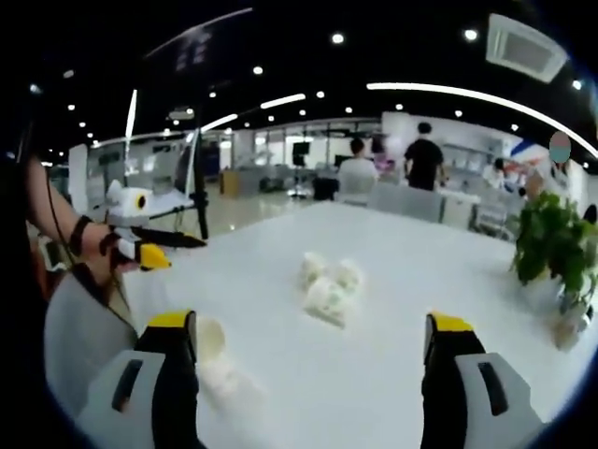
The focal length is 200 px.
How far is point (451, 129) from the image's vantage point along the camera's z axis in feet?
10.957

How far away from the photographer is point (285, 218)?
3.039ft

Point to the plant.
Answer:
(551, 238)

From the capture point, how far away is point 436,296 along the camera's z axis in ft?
1.237

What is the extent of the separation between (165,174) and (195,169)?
5.689 m

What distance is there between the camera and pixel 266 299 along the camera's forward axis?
0.383m

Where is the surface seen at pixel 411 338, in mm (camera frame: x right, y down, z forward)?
(180, 193, 275)

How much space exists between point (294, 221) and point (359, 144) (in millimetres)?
1835

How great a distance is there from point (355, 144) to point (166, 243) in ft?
7.894

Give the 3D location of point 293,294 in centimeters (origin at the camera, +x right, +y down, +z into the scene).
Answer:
(-3.1, 14.1, 40.6)

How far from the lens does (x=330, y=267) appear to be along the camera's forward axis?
391 millimetres

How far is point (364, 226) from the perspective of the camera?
84.0 centimetres

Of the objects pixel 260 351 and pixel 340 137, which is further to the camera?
pixel 340 137

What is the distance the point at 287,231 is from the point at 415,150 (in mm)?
2189

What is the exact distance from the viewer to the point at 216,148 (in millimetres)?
5255

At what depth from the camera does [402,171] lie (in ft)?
9.328

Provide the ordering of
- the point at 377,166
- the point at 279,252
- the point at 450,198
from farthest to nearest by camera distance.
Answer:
the point at 377,166 > the point at 450,198 > the point at 279,252

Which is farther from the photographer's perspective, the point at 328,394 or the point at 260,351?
the point at 260,351
